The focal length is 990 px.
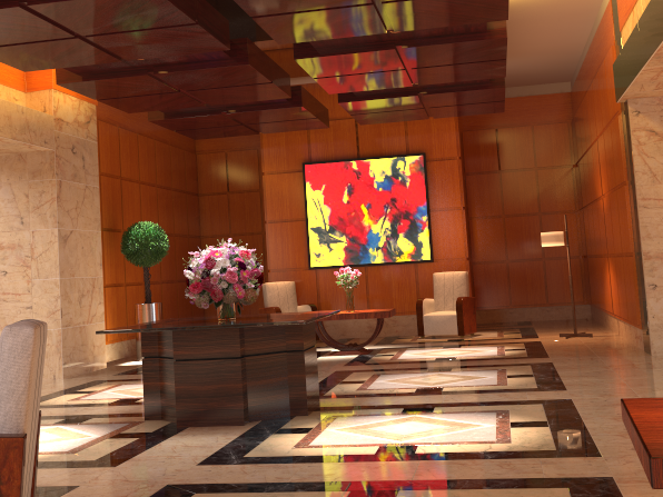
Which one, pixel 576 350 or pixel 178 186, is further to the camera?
pixel 178 186

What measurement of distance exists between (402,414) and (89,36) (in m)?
4.24

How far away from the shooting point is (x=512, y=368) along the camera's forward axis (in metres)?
10.1

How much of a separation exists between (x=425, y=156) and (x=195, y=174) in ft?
16.2

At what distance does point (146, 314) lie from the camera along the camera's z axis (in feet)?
45.2

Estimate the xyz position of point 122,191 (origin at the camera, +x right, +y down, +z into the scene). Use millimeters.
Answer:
(-3150, -855, 14752)

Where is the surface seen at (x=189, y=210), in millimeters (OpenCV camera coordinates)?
(-2602, -694, 17988)

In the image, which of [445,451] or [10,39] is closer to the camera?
[445,451]

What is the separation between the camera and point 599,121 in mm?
13152

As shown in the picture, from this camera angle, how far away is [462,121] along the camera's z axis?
17.8 metres

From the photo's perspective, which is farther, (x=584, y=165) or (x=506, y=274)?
(x=506, y=274)

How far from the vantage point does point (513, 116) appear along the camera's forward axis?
17.7 metres

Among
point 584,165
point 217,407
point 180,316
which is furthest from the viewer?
point 180,316

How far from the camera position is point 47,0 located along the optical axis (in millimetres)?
7440

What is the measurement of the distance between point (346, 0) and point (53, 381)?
19.8 feet

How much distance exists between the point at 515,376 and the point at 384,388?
51.5 inches

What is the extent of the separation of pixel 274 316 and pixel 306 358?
1.94ft

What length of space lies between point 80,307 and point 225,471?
713 centimetres

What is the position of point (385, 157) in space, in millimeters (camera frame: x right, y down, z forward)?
(861, -1461, 15753)

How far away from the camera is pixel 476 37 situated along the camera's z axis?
9.77m

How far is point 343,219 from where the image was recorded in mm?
15859

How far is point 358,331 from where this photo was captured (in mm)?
15900

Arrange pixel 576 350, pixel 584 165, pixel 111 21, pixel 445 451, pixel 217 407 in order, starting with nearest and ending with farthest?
pixel 445 451, pixel 217 407, pixel 111 21, pixel 576 350, pixel 584 165
